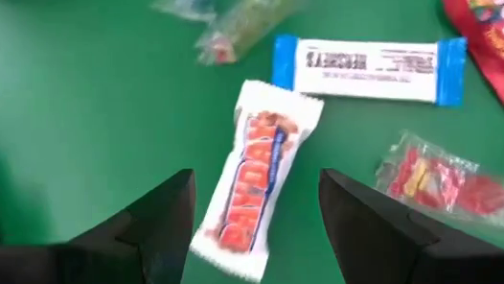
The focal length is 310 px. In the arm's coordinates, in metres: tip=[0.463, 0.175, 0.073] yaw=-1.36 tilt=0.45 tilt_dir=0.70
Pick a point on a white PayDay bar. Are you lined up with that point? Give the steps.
White PayDay bar: at (257, 176)
Going straight down, the gripper lands at: (270, 172)
Error right in the image ≈ -0.007 m
Error up in the image ≈ -0.003 m
Image right, in the arm's axes = (cos(yaw), sin(yaw)) = (cos(-1.36), sin(-1.36)) = (0.209, -0.978)
Image up, in the arm's axes = (-sin(yaw), cos(yaw)) = (0.978, 0.209)
Move = error right * image right + error up * image up = -0.007 * (0.209, -0.978) + (-0.003) * (0.978, 0.209) = (-0.004, 0.006) m
Goal = tip + move = (0.463, 0.175) + (-0.004, 0.006) = (0.459, 0.181) m
Distance to move = sqrt((-0.004)^2 + 0.006^2) = 0.007 m
Lined up (within 0.02 m)? 0.007 < 0.02, so yes
